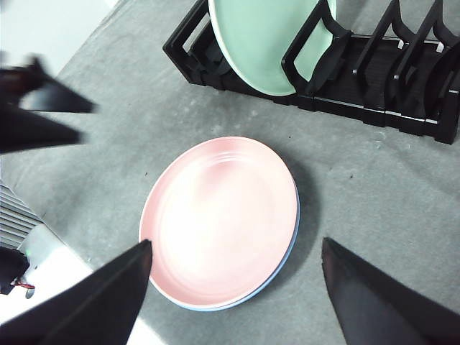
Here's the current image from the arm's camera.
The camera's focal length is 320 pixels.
Horizontally, the rack at <374, 80> is offset from the gripper to the right.
Relative to the gripper, the green plate at <262, 39> is on the right.
The horizontal and vertical correction to target the blue plate at <278, 269> is 2 inches to the right and 5 inches down.
Aligning the fingers with the green plate at <262, 39>, as seen in the wrist camera, takes a vertical move of 3 inches up.
